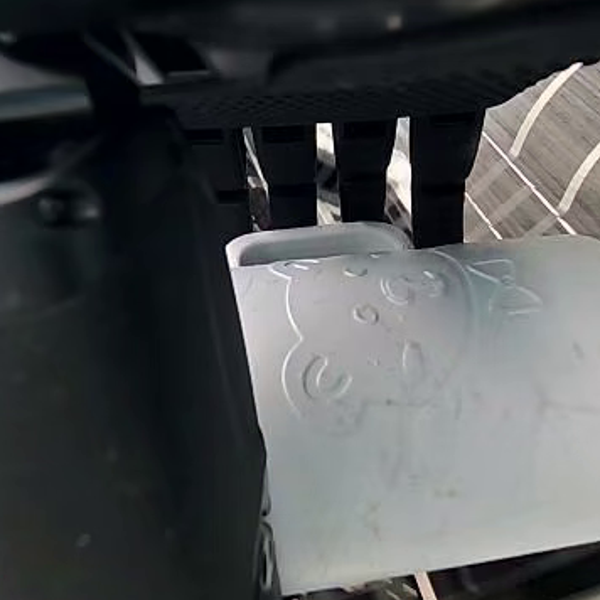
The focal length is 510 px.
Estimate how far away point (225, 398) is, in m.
0.063
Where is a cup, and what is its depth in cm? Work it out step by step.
Location: (471, 410)
Opposite edges: (449, 245), (501, 558)
Size in the image = √((501 − 449)² + (558 − 245)²) = 317 px
Physical size ≈ 5.7 cm
Distance from the camera = focal length × physical size / size in the image = 510 × 5.7 / 317 = 9.2 cm
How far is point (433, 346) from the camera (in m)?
0.093
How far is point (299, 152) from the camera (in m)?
0.138
